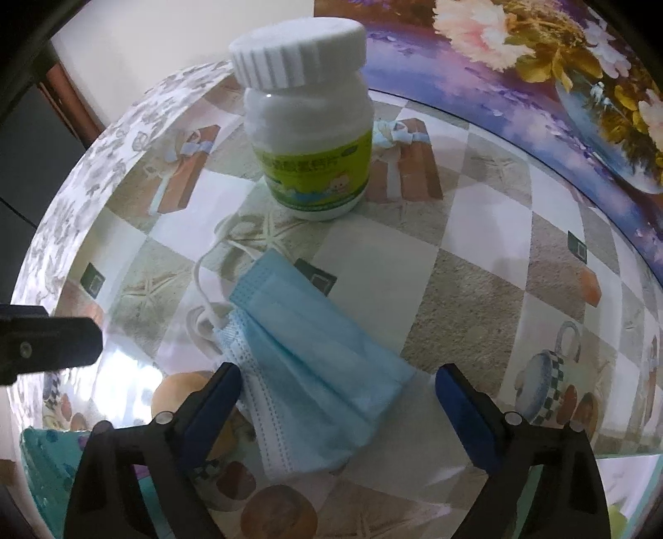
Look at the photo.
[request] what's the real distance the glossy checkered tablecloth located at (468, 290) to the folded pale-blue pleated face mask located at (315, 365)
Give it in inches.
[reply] 3.6
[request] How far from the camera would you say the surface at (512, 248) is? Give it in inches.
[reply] 5.2
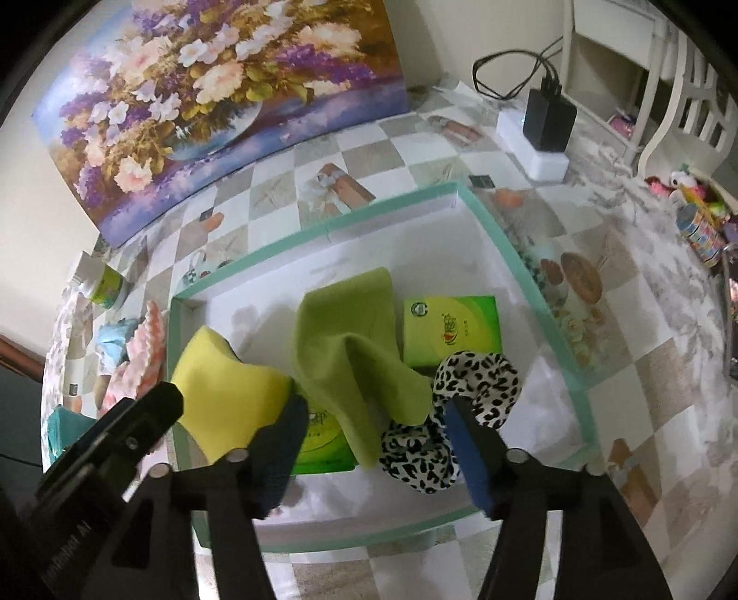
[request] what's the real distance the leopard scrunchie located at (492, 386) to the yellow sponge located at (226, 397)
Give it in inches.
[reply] 6.0
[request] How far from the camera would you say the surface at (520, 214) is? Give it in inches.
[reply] 9.1
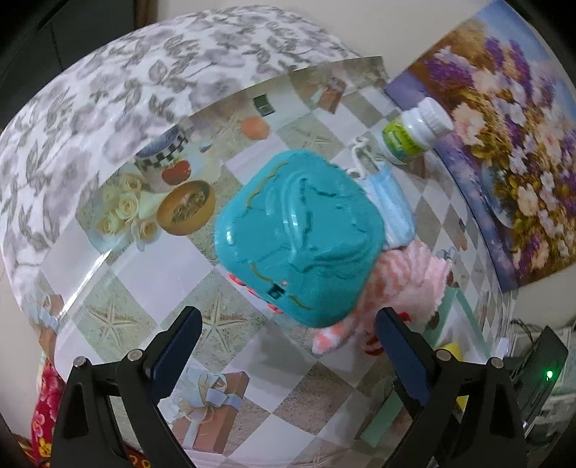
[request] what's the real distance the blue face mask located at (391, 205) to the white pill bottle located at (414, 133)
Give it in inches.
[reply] 3.9
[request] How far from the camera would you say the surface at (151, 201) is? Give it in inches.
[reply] 6.1
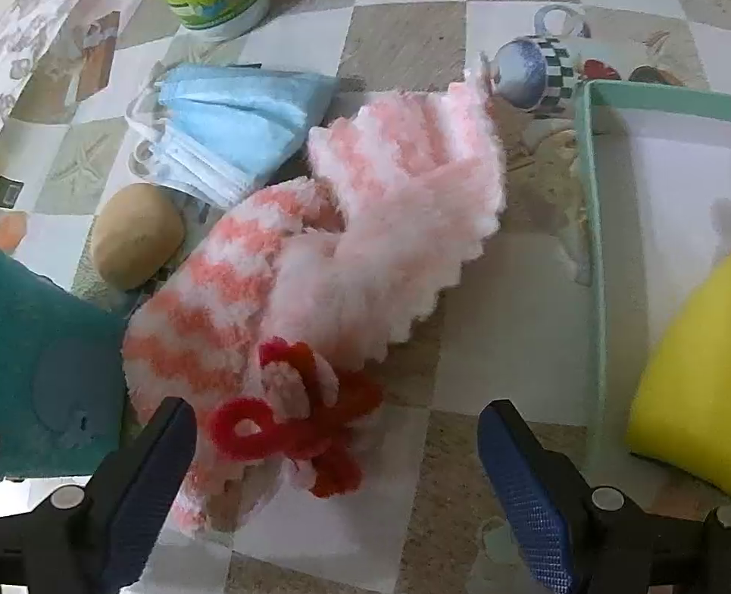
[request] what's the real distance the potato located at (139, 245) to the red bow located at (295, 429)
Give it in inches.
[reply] 4.6
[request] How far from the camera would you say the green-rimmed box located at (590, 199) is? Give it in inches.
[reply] 5.2
